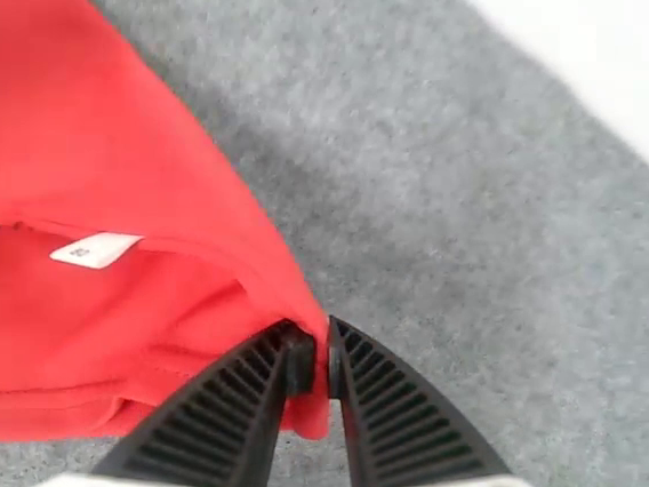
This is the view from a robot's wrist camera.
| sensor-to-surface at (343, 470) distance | 10.1 inches |
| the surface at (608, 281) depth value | 12.4 inches |
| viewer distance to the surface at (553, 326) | 11.9 inches |
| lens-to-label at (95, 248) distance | 7.0 inches |
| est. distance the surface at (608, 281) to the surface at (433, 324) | 5.0 inches |
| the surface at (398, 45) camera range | 11.1 inches |
